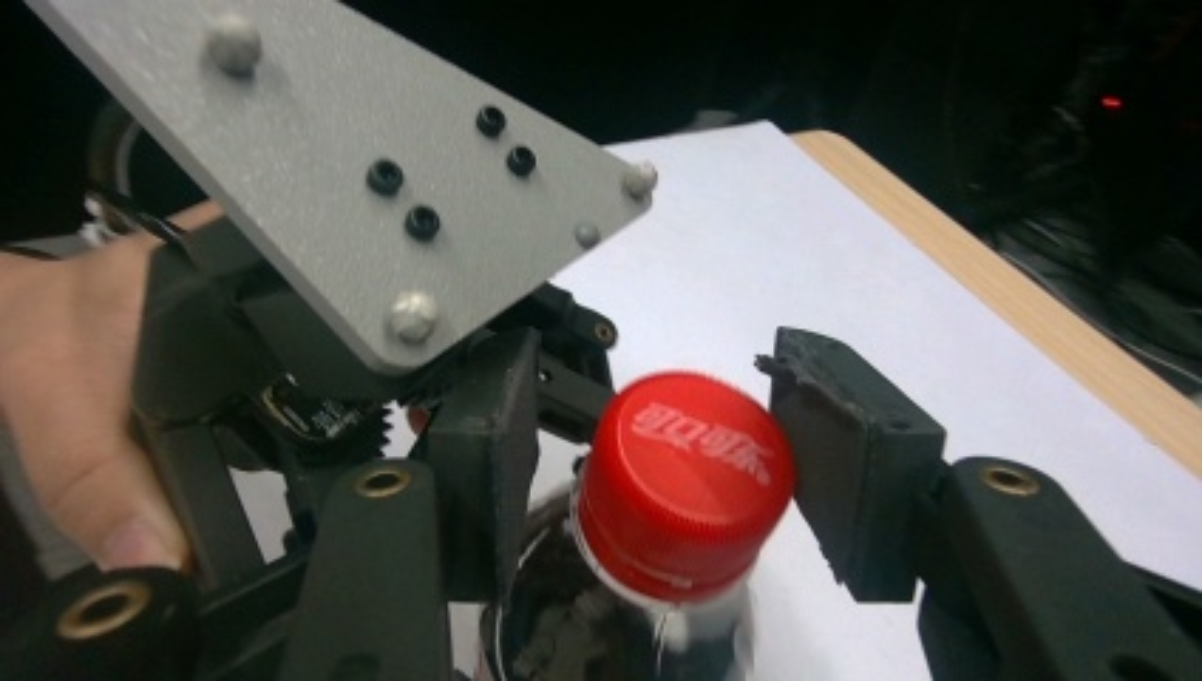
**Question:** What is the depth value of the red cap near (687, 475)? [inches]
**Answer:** 3.9

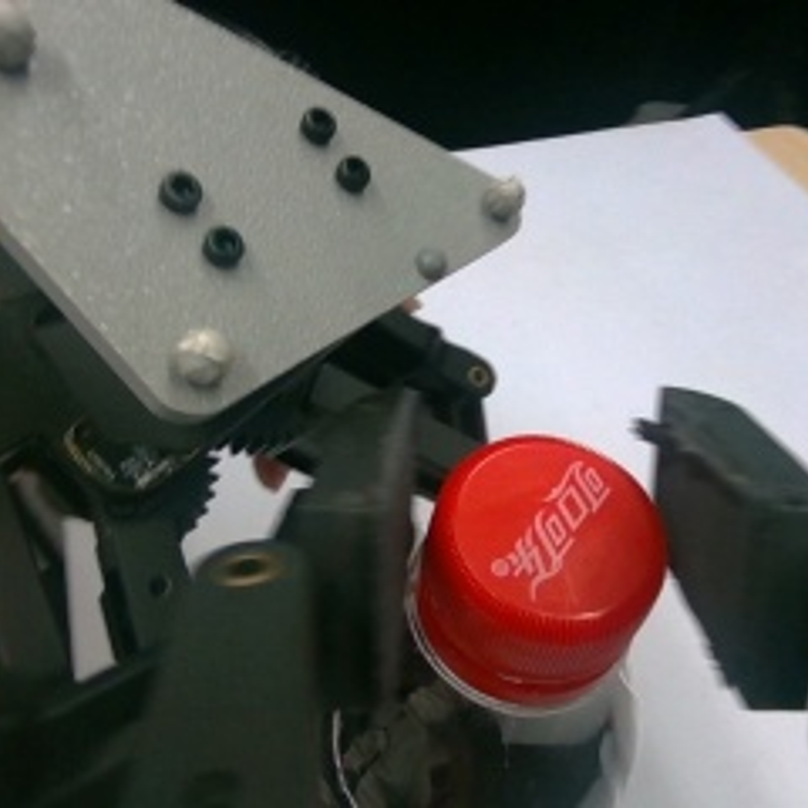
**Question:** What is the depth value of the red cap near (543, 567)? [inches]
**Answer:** 3.3

